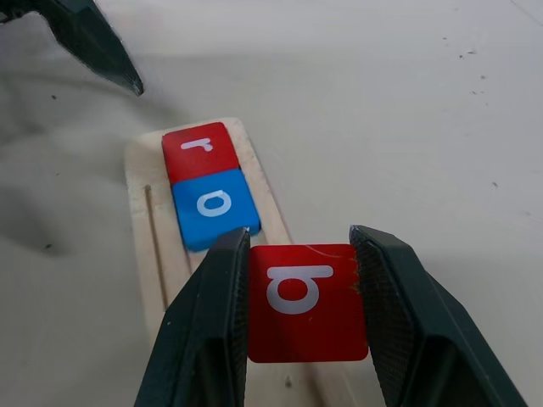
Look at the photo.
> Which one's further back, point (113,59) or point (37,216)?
point (37,216)
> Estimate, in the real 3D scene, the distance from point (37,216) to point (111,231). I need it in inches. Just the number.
1.4
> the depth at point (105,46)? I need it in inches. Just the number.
4.8
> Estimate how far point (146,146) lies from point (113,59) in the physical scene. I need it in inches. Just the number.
1.9
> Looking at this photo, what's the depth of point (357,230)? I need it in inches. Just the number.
3.8
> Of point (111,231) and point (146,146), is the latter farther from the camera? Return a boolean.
true
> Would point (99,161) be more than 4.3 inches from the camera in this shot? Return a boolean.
true
